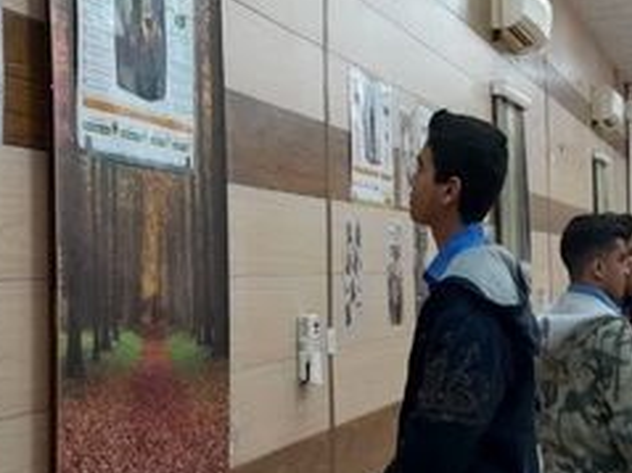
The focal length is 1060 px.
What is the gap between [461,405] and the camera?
2.12 metres

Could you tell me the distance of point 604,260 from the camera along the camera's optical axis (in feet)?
10.3

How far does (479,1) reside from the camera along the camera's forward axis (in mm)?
5730

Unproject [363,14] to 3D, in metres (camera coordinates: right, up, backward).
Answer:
(0.17, 0.81, -3.84)

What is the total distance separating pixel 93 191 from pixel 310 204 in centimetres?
132

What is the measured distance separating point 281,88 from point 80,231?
1.23m

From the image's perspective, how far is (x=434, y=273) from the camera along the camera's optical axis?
7.55 ft

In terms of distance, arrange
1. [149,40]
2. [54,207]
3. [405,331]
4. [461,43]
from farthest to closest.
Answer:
[461,43]
[405,331]
[149,40]
[54,207]

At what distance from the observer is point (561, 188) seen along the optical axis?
27.1 ft

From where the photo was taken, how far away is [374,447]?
3.91 meters

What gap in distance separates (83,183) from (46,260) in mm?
167

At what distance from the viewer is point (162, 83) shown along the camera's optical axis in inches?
89.4

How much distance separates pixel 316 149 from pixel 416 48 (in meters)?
1.38

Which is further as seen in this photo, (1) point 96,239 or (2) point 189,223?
(2) point 189,223

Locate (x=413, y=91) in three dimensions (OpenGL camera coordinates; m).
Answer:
(0.40, 0.61, -4.43)

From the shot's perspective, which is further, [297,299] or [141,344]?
[297,299]

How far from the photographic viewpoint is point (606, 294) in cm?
310

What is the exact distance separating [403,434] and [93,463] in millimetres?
632

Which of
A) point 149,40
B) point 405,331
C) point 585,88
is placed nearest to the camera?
point 149,40

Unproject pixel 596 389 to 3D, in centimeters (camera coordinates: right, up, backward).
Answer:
(75, -41, -292)

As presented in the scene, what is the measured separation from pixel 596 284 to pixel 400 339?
118 cm

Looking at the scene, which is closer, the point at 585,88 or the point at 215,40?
the point at 215,40

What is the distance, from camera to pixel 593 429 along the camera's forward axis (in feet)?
9.57
